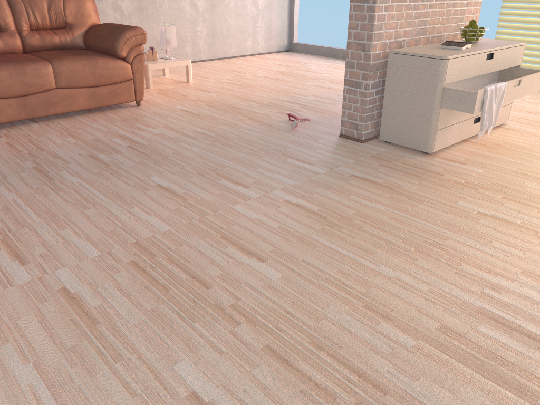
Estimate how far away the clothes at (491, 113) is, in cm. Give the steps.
Edges: (492, 84), (479, 138)
Real span ≈ 34.7 cm
Span in the image = sqrt((492 - 479)^2 + (138 - 84)^2) = 56 px
Focal length ≈ 470 px
Distance from the camera = focal length * real span / span in the image = 470 * 34.7 / 56 = 291.2 cm
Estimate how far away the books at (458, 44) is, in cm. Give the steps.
Edges: (441, 44), (471, 46)
Real span ≈ 19.8 cm
Span in the image = sqrt((471 - 441)^2 + (46 - 44)^2) = 30 px
Distance from the camera = focal length * real span / span in the image = 470 * 19.8 / 30 = 310.2 cm
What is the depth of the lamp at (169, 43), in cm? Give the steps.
Edges: (167, 23), (169, 59)
Real span ≈ 38.4 cm
Span in the image = sqrt((169 - 167)^2 + (59 - 23)^2) = 36 px
Distance from the camera = focal length * real span / span in the image = 470 * 38.4 / 36 = 501.3 cm
